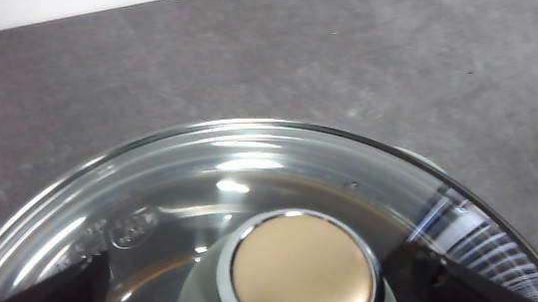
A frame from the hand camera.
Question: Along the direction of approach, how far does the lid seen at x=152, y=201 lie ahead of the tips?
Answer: 8.6 cm

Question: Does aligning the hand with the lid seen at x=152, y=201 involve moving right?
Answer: no

